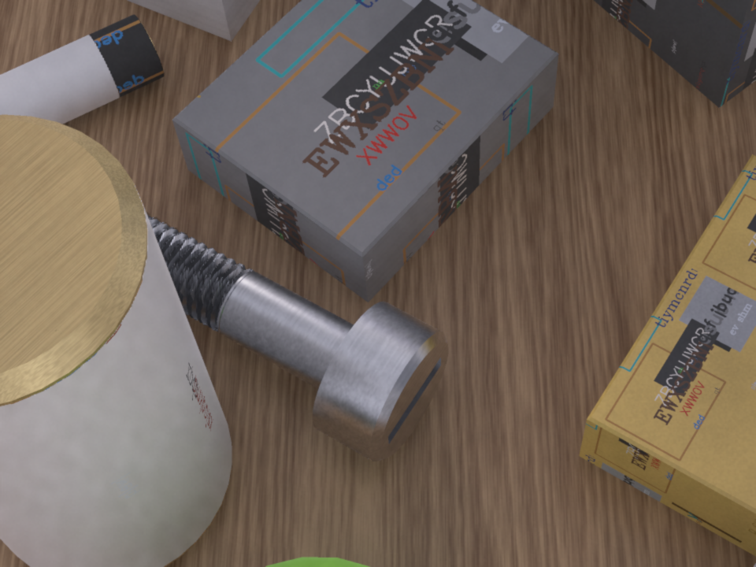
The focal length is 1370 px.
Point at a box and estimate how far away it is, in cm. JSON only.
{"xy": [367, 125], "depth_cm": 38.6}
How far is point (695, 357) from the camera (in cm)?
34.8
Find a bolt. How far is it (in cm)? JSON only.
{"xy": [316, 346], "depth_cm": 35.3}
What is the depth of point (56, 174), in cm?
27.0
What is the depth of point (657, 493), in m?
0.354
